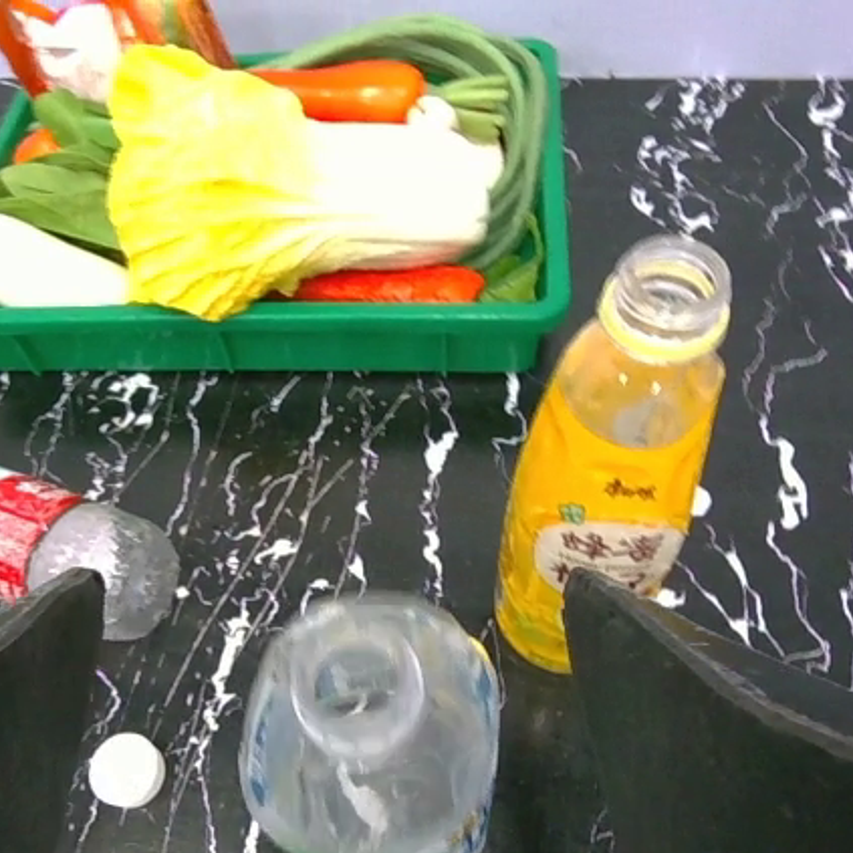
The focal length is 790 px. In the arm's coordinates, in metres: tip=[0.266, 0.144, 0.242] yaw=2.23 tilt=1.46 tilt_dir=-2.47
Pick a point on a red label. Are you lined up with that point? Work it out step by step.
Red label: at (13, 513)
Going straight down, the gripper lands at: (426, 829)
Error right in the image ≈ -0.178 m
Error up in the image ≈ 0.129 m
Image right, in the arm's axes = (cos(yaw), sin(yaw)) = (cos(2.23), sin(2.23)) = (-0.612, 0.790)
Image up, in the arm's axes = (-sin(yaw), cos(yaw)) = (-0.790, -0.612)
Move = error right × image right + error up × image up = -0.178 × (-0.612, 0.790) + 0.129 × (-0.790, -0.612) = (0.007, -0.220) m
Goal = tip + move = (0.266, 0.144) + (0.007, -0.220) = (0.273, -0.076) m
Distance to move = √(0.007² + (-0.220)²) = 0.220 m
Lined up (within 0.02 m)? 0.220 ≥ 0.02, so no
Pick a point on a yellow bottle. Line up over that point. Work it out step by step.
Yellow bottle: at (614, 452)
Going straight down, the gripper lands at: (426, 829)
Error right in the image ≈ 0.069 m
Error up in the image ≈ 0.065 m
Image right, in the arm's axes = (cos(yaw), sin(yaw)) = (cos(2.23), sin(2.23)) = (-0.612, 0.790)
Image up, in the arm's axes = (-sin(yaw), cos(yaw)) = (-0.790, -0.612)
Move = error right × image right + error up × image up = 0.069 × (-0.612, 0.790) + 0.065 × (-0.790, -0.612) = (-0.094, 0.015) m
Goal = tip + move = (0.266, 0.144) + (-0.094, 0.015) = (0.172, 0.159) m
Distance to move = √((-0.094)² + 0.015²) = 0.095 m
Lined up to begin with (within 0.02 m)? 0.095 ≥ 0.02, so no
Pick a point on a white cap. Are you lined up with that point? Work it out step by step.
White cap: at (126, 767)
Going straight down, the gripper lands at: (426, 829)
Error right in the image ≈ -0.130 m
Error up in the image ≈ 0.026 m
Image right, in the arm's axes = (cos(yaw), sin(yaw)) = (cos(2.23), sin(2.23)) = (-0.612, 0.790)
Image up, in the arm's axes = (-sin(yaw), cos(yaw)) = (-0.790, -0.612)
Move = error right × image right + error up × image up = -0.130 × (-0.612, 0.790) + 0.026 × (-0.790, -0.612) = (0.059, -0.119) m
Goal = tip + move = (0.266, 0.144) + (0.059, -0.119) = (0.325, 0.025) m
Distance to move = √(0.059² + (-0.119)²) = 0.133 m
Lined up (within 0.02 m)? 0.133 ≥ 0.02, so no
